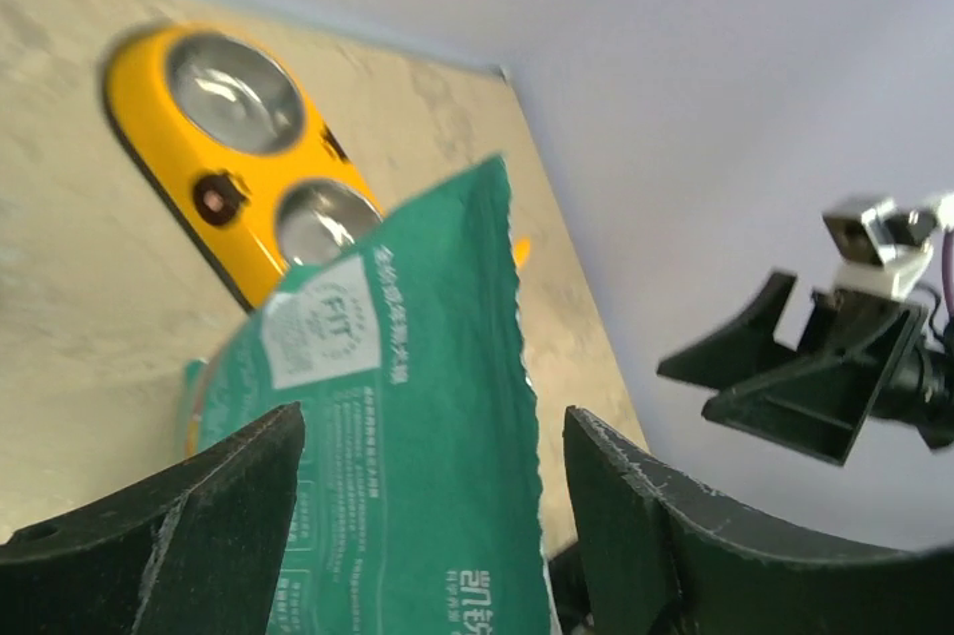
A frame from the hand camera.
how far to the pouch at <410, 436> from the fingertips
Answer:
Around 9.8 centimetres
